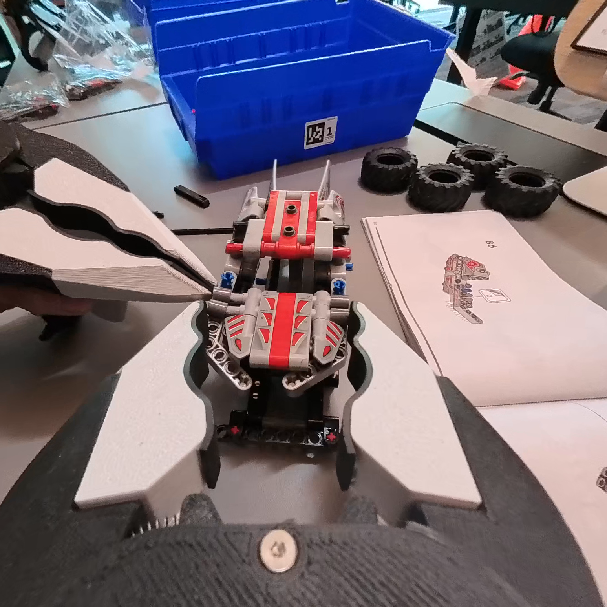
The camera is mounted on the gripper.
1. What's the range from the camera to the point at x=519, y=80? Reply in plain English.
2.777 m from the camera.
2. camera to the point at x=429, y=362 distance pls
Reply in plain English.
Roughly 0.197 m from the viewpoint.
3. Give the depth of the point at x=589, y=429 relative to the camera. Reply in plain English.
About 0.161 m from the camera.
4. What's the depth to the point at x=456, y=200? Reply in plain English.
It's roughly 0.314 m from the lens.
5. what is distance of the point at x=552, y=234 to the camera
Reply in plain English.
0.300 m from the camera.
